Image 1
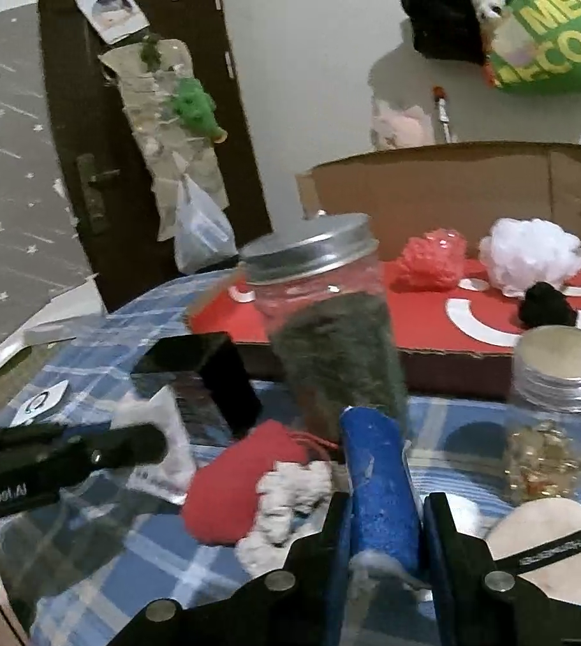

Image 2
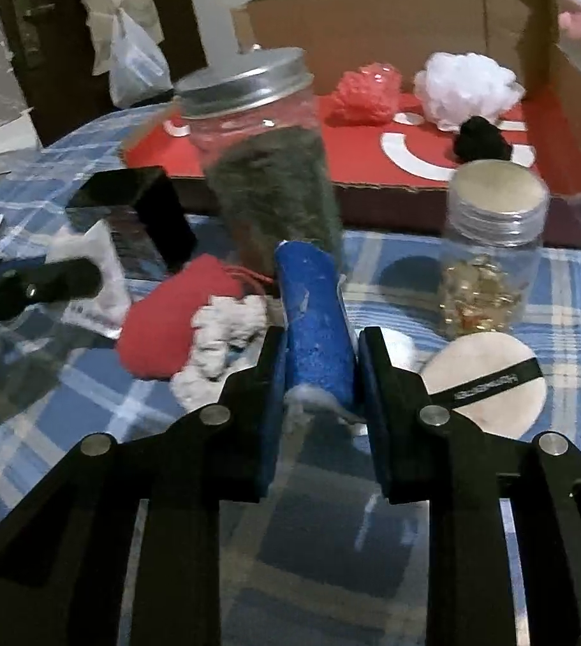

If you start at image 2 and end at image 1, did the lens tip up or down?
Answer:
up
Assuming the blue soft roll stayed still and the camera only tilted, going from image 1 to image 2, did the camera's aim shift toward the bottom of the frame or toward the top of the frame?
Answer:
toward the bottom of the frame
